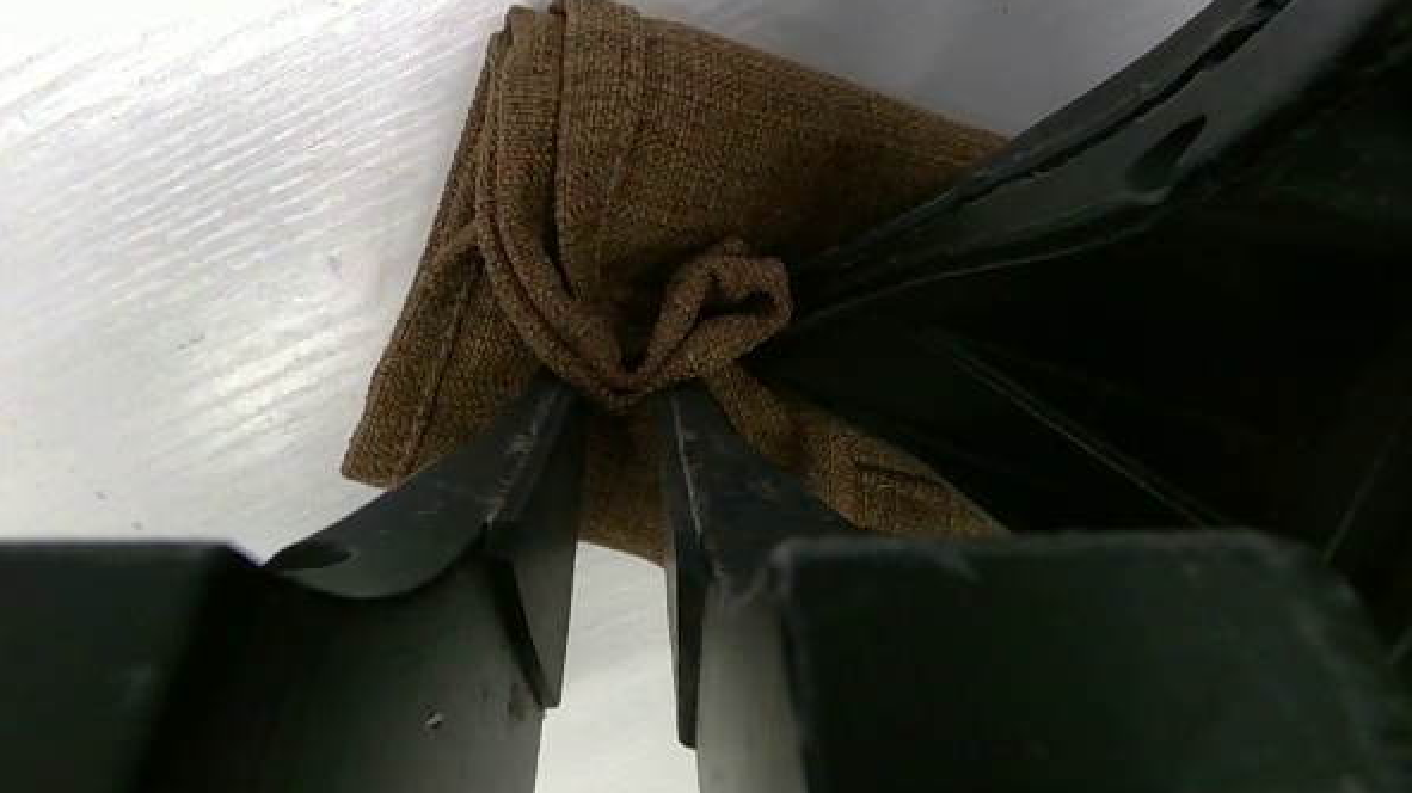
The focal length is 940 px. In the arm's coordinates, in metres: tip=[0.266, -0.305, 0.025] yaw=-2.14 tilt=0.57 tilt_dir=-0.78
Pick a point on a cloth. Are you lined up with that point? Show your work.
Cloth: pixel (701, 318)
Spot straight below the gripper: (617, 377)
Gap right in the image ≈ 0.011 m
Gap up in the image ≈ 0.014 m
Image right, in the arm's axes = (cos(yaw), sin(yaw)) = (cos(-2.14), sin(-2.14)) = (-0.539, -0.842)
Image up, in the arm's axes = (-sin(yaw), cos(yaw)) = (0.842, -0.539)
Move = gap right * image right + gap up * image up = 0.011 * (-0.539, -0.842) + 0.014 * (0.842, -0.539) = (0.006, -0.017) m
Target = tip + move = (0.266, -0.305) + (0.006, -0.017) = (0.272, -0.322) m
Length of the move = sqrt(0.006^2 + (-0.017)^2) = 0.018 m
Lined up (within 0.02 m)? 0.018 < 0.02, so yes
